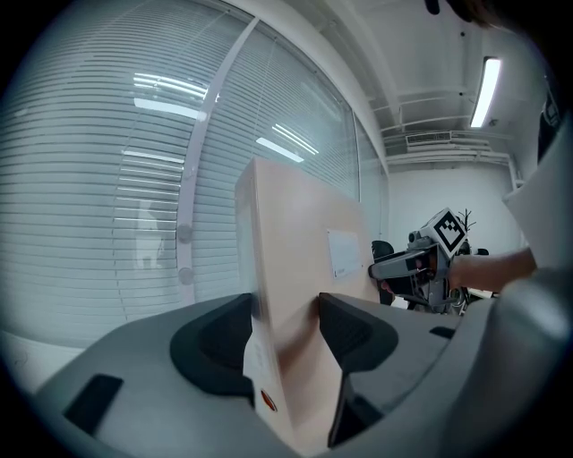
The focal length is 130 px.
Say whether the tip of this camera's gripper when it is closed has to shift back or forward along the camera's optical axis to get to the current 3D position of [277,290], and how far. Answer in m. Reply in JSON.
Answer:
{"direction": "back", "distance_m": 0.020}

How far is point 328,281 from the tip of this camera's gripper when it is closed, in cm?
2.9

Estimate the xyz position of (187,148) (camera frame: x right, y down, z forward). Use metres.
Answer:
(-0.228, -0.184, 0.241)

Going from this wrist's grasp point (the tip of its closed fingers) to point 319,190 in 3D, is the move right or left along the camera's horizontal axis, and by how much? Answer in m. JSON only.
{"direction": "right", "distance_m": 0.023}

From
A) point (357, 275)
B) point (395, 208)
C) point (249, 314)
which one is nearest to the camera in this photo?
point (249, 314)

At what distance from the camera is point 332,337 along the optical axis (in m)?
0.075

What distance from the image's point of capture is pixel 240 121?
1.139ft

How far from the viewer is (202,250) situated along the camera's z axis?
0.305 metres

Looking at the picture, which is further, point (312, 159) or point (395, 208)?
point (395, 208)

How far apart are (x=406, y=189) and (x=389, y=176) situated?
0.488 m

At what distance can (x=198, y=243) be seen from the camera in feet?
0.975

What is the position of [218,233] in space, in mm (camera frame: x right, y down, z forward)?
(-183, 10, 334)

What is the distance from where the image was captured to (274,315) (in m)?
0.083

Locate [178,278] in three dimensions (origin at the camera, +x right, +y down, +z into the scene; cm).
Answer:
(-24.5, 11.2, 24.7)

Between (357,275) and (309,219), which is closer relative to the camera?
(309,219)

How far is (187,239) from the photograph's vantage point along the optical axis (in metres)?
0.257

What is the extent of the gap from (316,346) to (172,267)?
12.94 inches

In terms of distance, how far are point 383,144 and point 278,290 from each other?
3.614 m

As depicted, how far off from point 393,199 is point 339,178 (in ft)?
8.594

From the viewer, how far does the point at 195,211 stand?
0.291m

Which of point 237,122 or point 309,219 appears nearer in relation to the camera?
point 309,219

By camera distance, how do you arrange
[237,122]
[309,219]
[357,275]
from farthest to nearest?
1. [237,122]
2. [357,275]
3. [309,219]

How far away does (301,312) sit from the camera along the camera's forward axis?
0.095 meters

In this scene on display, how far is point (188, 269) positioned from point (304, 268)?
289 millimetres

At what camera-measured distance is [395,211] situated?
7.954 feet

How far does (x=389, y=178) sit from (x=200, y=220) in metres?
3.529

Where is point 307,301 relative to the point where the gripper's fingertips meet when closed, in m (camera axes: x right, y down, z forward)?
(0.008, 0.005, -0.011)
